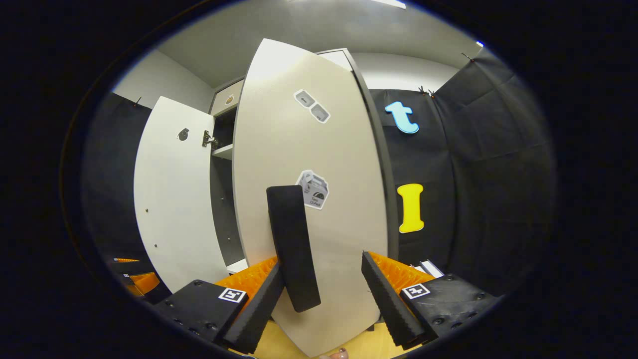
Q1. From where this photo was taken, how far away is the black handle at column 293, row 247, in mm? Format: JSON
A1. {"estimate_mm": 119}

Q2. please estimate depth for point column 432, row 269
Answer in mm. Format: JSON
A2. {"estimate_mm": 370}

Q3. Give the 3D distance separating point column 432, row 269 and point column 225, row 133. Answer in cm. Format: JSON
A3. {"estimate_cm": 93.7}

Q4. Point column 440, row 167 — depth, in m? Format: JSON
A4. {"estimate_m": 0.804}

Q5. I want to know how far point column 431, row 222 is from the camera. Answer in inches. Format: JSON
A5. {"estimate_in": 30.9}

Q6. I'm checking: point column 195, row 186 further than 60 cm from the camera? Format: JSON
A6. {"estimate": false}

